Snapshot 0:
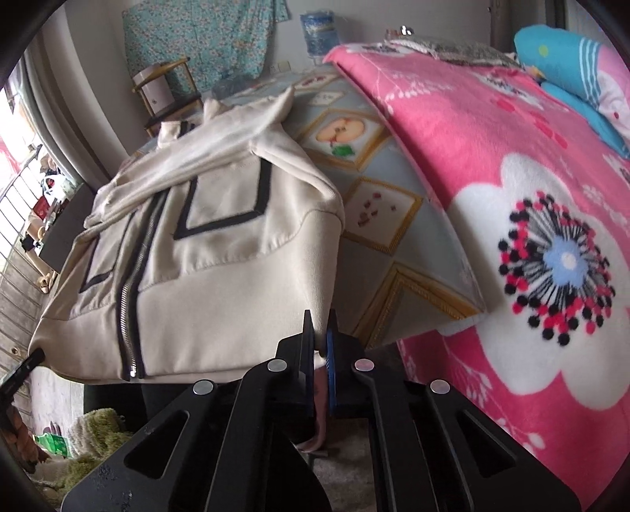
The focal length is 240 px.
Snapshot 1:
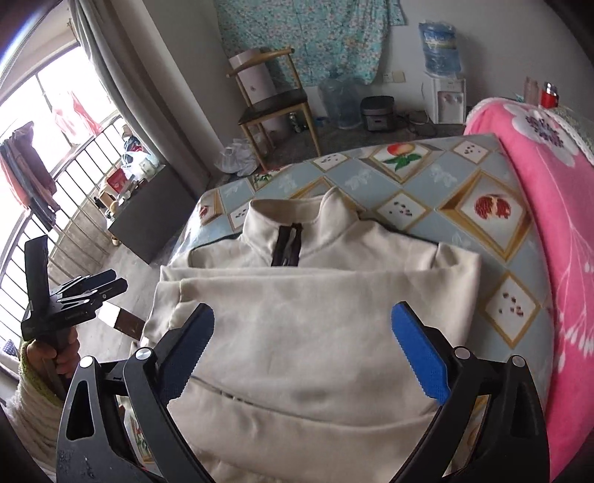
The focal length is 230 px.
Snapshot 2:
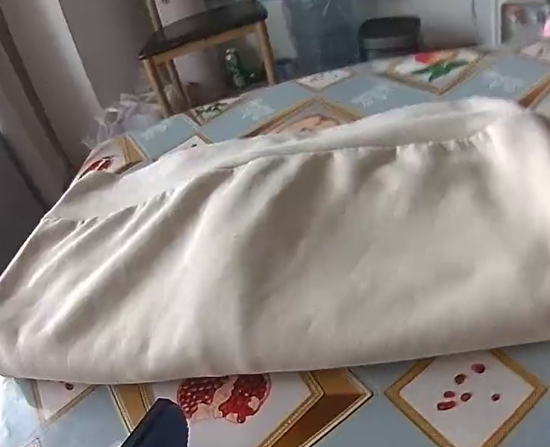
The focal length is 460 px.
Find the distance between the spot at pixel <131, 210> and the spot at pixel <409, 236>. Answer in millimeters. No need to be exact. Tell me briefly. About 248 millimetres, straight-line.
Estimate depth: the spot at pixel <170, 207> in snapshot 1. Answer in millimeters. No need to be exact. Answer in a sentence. The spot at pixel <170, 207> in snapshot 1 sits about 1338 millimetres away.
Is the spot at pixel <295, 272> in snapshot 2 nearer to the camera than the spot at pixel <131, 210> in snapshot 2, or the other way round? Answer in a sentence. It's the spot at pixel <295, 272> in snapshot 2.
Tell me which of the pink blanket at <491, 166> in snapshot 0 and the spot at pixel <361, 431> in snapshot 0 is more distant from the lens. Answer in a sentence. The spot at pixel <361, 431> in snapshot 0, it's more distant.
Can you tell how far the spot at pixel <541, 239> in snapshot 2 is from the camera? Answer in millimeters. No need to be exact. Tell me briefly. 241 millimetres from the camera.
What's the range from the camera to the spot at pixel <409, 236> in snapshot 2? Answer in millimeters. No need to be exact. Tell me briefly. 284 millimetres, roughly.
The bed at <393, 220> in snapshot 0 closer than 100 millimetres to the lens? no
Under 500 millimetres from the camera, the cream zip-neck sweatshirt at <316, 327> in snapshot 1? yes
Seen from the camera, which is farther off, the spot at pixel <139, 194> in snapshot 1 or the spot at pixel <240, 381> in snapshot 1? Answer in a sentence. The spot at pixel <139, 194> in snapshot 1 sits farther back.
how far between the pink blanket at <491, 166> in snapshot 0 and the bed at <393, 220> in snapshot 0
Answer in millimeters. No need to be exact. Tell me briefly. Close to 129 millimetres.
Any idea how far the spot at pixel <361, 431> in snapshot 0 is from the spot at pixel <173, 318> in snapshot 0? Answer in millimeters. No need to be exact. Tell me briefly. Roughly 531 millimetres in a straight line.
